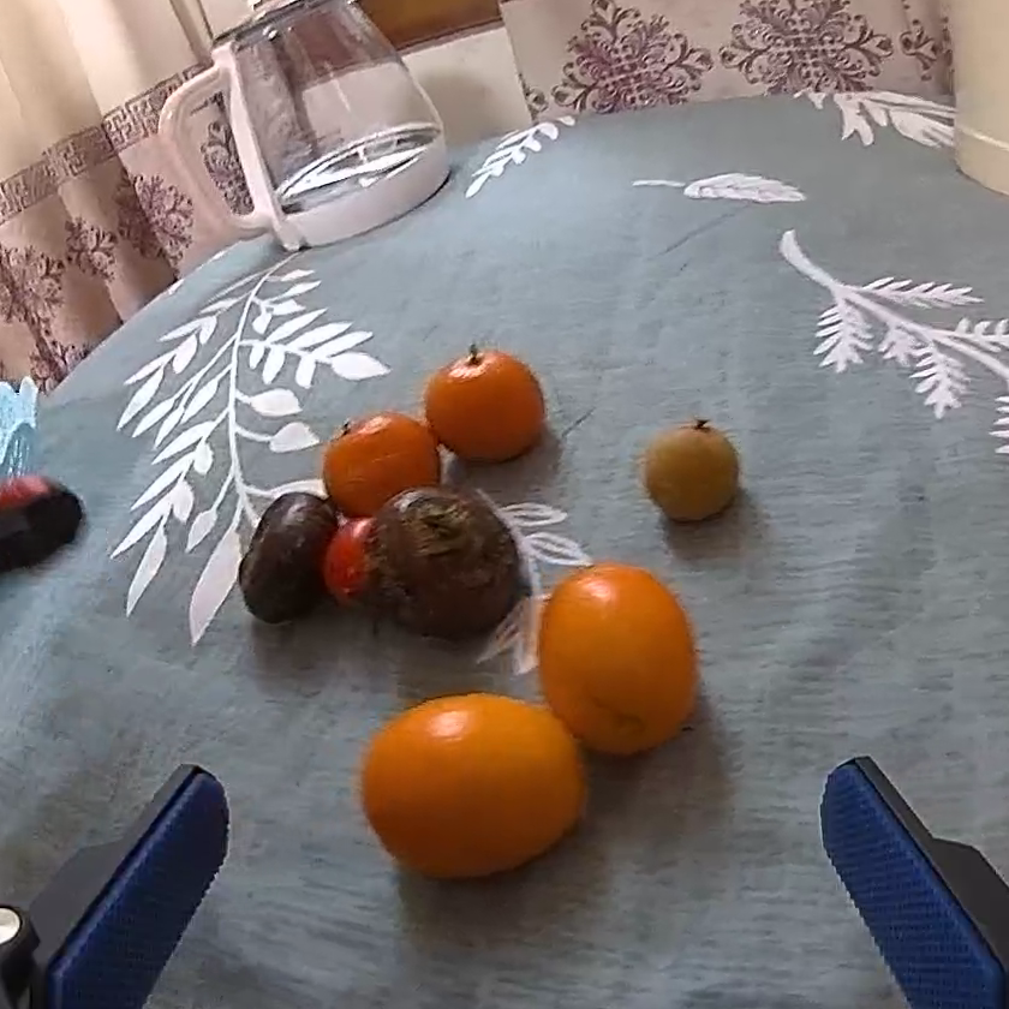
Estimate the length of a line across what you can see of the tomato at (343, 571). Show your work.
Actual span: about 2.4 cm
Endpoints: (341, 602), (349, 519)
Span in pixels = sqrt((349 - 341)^2 + (602 - 519)^2) = 83 px
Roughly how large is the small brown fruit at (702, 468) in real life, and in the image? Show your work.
Actual span: about 2.6 cm
Endpoints: (647, 490), (735, 455)
Span in pixels = sqrt((735 - 647)^2 + (490 - 455)^2) = 95 px
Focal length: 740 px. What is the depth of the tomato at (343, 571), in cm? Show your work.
Depth = focal length * actual span / span in pixels = 740 * 2.4 / 83 = 21.4 cm
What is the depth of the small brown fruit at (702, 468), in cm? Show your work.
Depth = focal length * actual span / span in pixels = 740 * 2.6 / 95 = 20.3 cm
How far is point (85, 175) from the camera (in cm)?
68.5
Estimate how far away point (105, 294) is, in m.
0.845
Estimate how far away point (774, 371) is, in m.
0.242
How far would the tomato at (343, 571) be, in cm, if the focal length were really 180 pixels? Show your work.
Depth = focal length * actual span / span in pixels = 180 * 2.4 / 83 = 5.2 cm
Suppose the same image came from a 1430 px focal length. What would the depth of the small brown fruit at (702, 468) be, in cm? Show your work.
Depth = focal length * actual span / span in pixels = 1430 * 2.6 / 95 = 39.1 cm
